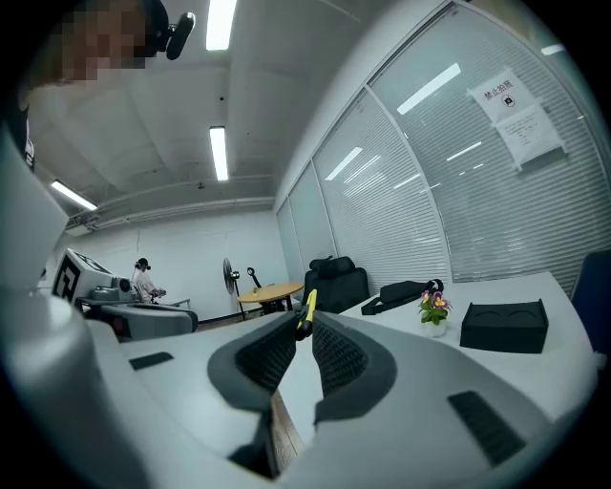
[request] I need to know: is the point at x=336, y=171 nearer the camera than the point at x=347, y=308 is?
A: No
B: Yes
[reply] A: No
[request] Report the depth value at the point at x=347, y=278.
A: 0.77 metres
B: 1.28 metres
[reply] B: 1.28 metres
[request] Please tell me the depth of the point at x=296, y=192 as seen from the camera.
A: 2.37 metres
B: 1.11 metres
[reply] A: 2.37 metres
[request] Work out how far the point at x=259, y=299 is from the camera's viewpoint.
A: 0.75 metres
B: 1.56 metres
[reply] B: 1.56 metres
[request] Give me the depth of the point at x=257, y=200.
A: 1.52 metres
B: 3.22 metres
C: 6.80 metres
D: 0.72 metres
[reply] B: 3.22 metres
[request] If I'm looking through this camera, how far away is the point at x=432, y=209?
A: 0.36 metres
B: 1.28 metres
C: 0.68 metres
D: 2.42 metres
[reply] C: 0.68 metres
